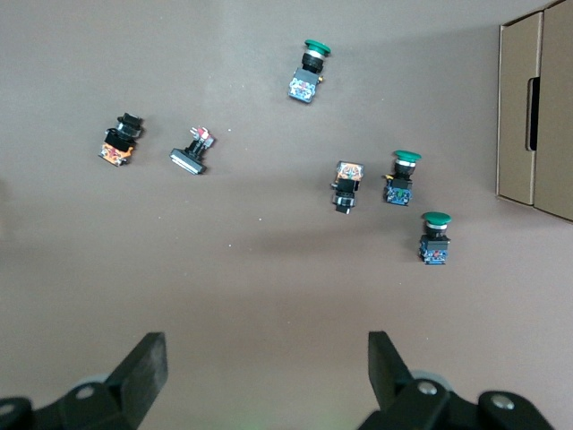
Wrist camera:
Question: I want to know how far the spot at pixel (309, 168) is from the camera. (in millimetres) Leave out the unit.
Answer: 532

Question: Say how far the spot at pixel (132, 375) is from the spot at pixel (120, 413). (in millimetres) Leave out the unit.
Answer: 16

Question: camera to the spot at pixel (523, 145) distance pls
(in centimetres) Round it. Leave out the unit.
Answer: 45

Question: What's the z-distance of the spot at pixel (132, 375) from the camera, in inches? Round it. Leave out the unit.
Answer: 5

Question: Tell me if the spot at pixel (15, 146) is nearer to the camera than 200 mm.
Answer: no

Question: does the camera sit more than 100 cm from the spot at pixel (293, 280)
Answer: no

